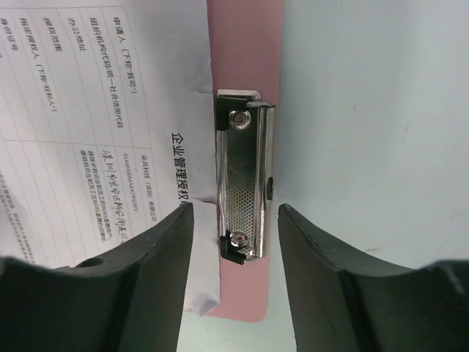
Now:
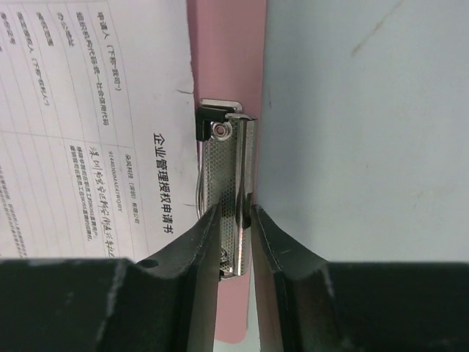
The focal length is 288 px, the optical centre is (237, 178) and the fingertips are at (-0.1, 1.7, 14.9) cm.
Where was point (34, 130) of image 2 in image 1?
[40, 137]
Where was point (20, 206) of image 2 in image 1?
[27, 214]
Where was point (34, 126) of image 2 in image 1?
[39, 133]
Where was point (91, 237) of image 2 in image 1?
[105, 238]
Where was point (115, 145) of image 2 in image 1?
[130, 147]
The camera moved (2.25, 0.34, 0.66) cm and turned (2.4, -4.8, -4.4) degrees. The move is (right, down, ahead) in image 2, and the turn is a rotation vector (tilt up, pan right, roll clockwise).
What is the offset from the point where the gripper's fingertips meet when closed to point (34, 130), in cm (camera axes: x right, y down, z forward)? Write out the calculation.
Match in image 1: (40, 137)
Lens distortion: small
With the camera's turn undone = (40, 137) rotated by (-2.4, 4.8, 4.4) degrees = (78, 138)
Parallax in x = 78 − 34 = 44 px
Pixels from centre = 78 − 237 = -159 px
Depth = (focal length × move right − pixels from centre × move ahead) / parallax = (288 × 2.25 − (-159) × 0.66) / 44 = (648 − (-104.94)) / 44 = 752.94 / 44 = 17.1 cm
Right of the camera ≈ -12.3 cm
Down from the camera ≈ -2.8 cm
Offset = (right, down, depth) − fingertips = (-12.3, -2.8, 17.1) − (-0.1, 1.7, 14.9) = (-12.2, -4.5, 2.2) cm
Between the fingers? no
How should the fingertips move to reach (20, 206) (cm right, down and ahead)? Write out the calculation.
Match in image 1: (27, 214)
Lens distortion: small
With the camera's turn undone = (27, 214) rotated by (-2.4, 4.8, 4.4) degrees = (59, 209)
Parallax in x = 59 − 20 = 39 px
Pixels from centre = 59 − 237 = -178 px
Depth = (focal length × move right − pixels from centre × move ahead) / parallax = (288 × 2.25 − (-178) × 0.66) / 39 = (648 − (-117.48)) / 39 = 765.48 / 39 = 19.6 cm
Right of the camera ≈ -15.0 cm
Down from the camera ≈ 2.0 cm
Offset = (right, down, depth) − fingertips = (-15.0, 2.0, 19.6) − (-0.1, 1.7, 14.9) = (-14.9, 0.3, 4.7) cm
Between the fingers? no
